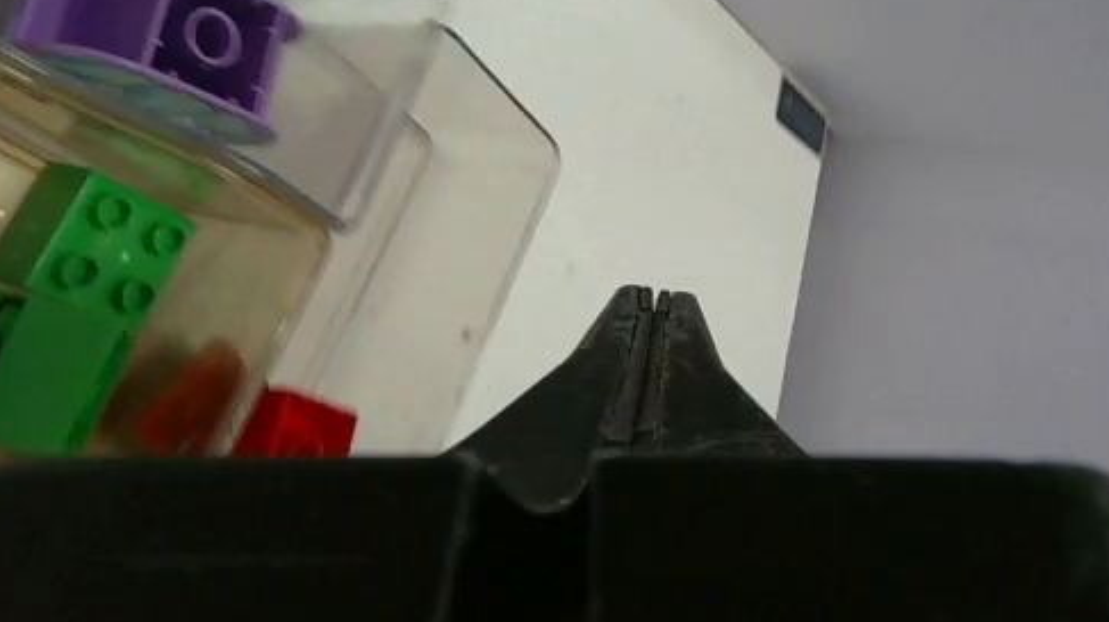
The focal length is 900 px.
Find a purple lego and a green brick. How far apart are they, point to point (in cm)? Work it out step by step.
Purple lego: at (126, 10), depth ≈ 18.9 cm
Green brick: at (85, 242), depth ≈ 20.5 cm
Offset in the image plane ≈ 5.4 cm
Depth offset = 20.5 - 18.9 = 1.6 cm
Distance = √(offset in the image plane² + depth offset²) = √(5.4² + 1.6²) = 5.6 cm
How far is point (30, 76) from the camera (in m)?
0.18
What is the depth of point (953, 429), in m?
0.71
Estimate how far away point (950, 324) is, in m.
0.73
